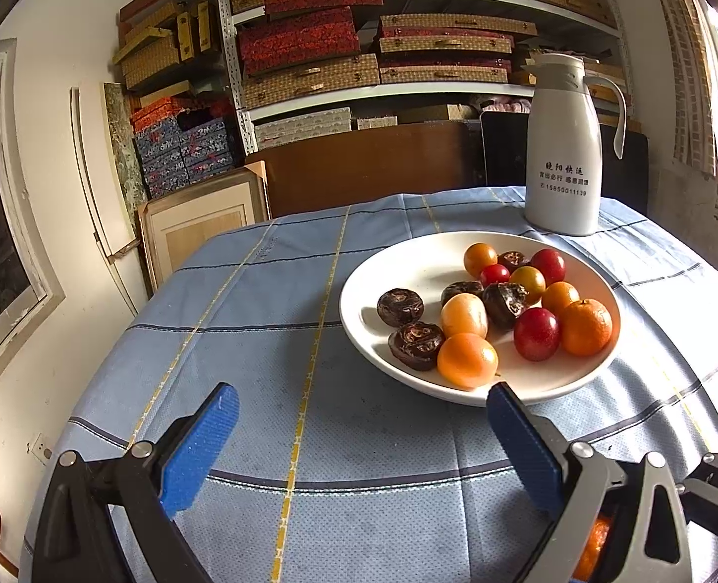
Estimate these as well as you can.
Input: In this image, which is closer: the point at (336, 116) or the point at (506, 537)?
Output: point at (506, 537)
Input: In this image, which is closer: the white jug at (564, 148) or the point at (254, 72)?
Output: white jug at (564, 148)
Input: In this image, which is closer: the point at (554, 335) or the point at (603, 160)?
Output: point at (554, 335)
Input: Find the distance between the point at (500, 157) and the camera. Use mm.
Output: 1028
